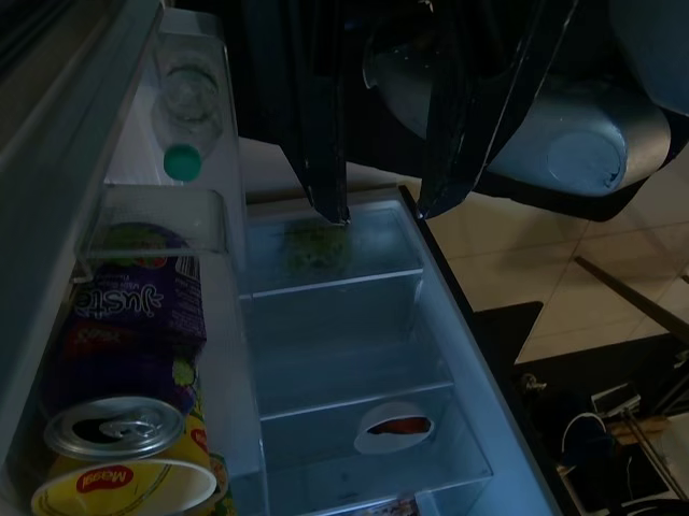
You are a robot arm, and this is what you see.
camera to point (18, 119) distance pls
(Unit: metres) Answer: It's about 0.194 m away.
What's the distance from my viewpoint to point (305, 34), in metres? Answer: 0.064 m.
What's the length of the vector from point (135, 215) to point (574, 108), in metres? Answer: Roughly 0.314 m in a straight line.
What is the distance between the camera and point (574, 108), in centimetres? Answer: About 32.0 cm from the camera.
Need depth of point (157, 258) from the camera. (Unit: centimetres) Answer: 20.7 cm from the camera.
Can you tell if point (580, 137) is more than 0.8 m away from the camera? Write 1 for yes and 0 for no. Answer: 0
